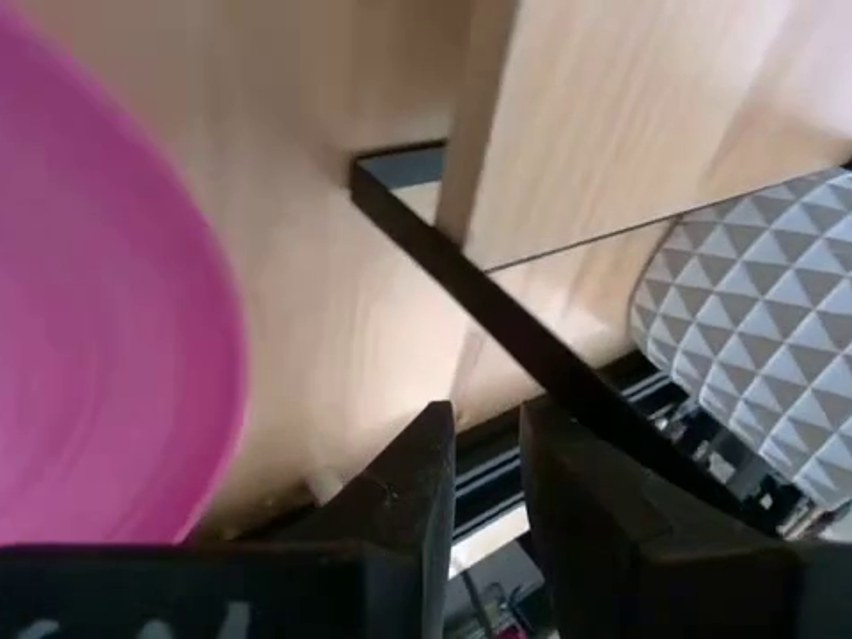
1. Give a pixel on the triangle-patterned planter, and its distance along the optical axis in meters.
[815, 338], 0.235 meters
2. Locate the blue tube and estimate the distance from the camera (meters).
I can't find the blue tube in this picture.
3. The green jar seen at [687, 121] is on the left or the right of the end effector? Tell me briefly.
I can't see the green jar here.
